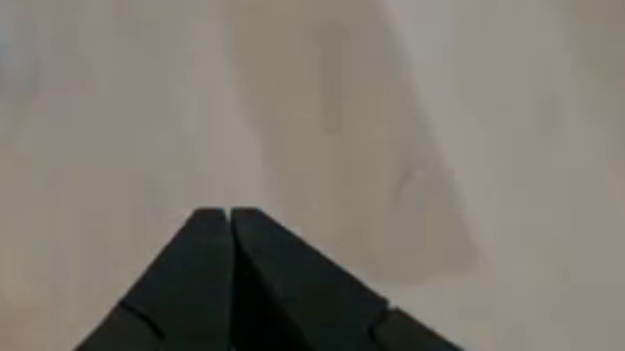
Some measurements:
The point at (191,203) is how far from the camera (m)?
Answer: It's 0.22 m away.
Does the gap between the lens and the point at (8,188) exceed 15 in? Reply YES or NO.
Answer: NO
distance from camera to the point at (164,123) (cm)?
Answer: It's roughly 23 cm from the lens.
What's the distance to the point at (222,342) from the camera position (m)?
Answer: I'd estimate 0.07 m.
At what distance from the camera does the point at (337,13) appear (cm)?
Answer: Around 24 cm.
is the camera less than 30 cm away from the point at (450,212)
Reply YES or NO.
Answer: YES
